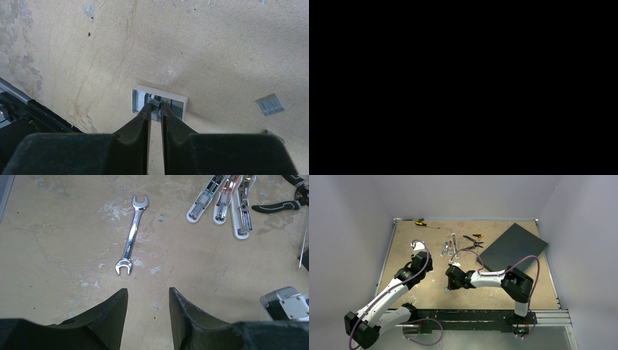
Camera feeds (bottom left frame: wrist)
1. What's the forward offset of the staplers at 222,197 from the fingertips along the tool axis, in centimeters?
23.4
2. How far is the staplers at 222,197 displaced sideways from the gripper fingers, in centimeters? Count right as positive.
14.2
